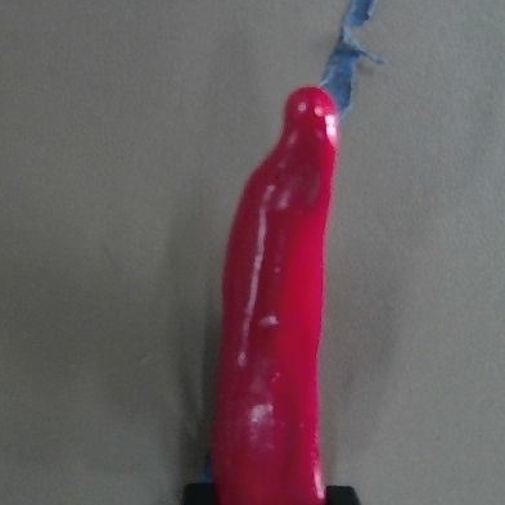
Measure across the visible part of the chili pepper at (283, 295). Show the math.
Actual size ≈ 2.5 cm
Edge pixels: (223, 293), (324, 297)
Size in the image = sqrt((324 - 223)^2 + (297 - 293)^2) = 101 px
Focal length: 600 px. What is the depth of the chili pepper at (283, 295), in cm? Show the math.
Depth = focal length * actual size / size in the image = 600 * 2.5 / 101 = 14.9 cm
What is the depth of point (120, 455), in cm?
15.8
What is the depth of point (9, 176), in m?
0.155
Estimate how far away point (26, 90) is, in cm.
15.5
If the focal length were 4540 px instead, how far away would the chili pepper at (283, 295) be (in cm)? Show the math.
Depth = focal length * actual size / size in the image = 4540 * 2.5 / 101 = 112.4 cm
